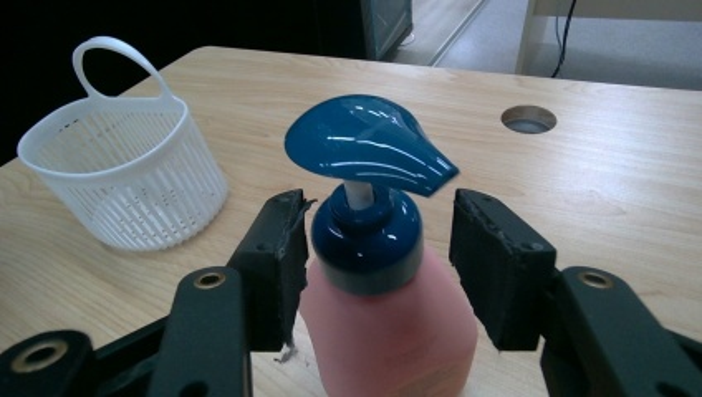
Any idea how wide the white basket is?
Close to 11.1 cm.
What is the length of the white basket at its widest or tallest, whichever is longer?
Estimated 15.6 cm.
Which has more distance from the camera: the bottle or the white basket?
The white basket is the farther one.
